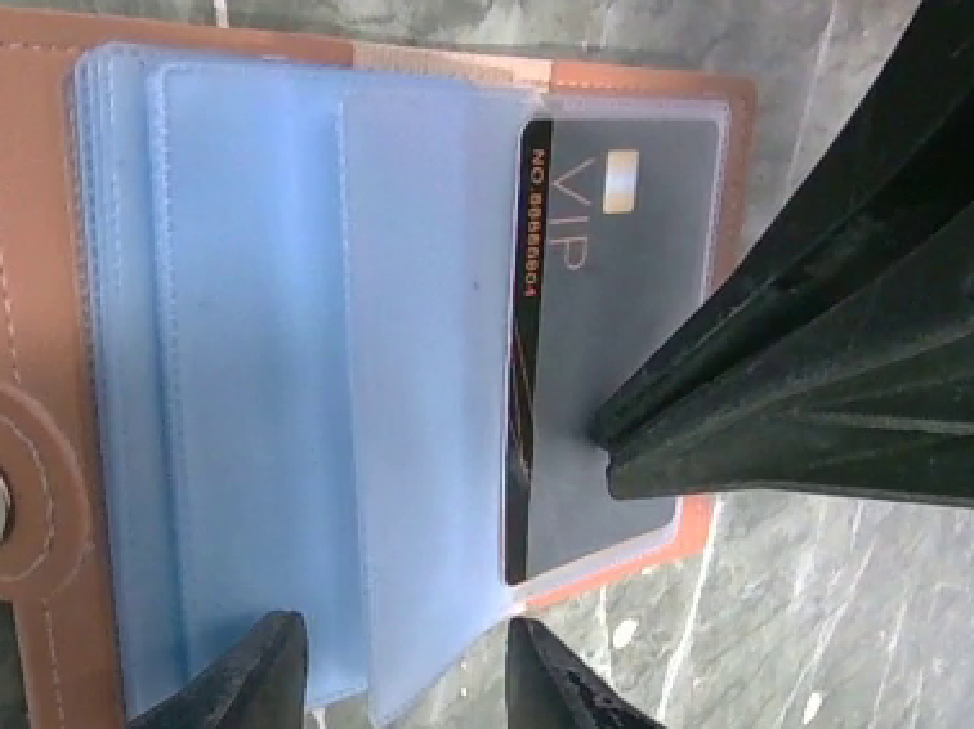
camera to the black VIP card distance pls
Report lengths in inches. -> Approximately 7.3 inches.
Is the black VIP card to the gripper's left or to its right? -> Looks like right.
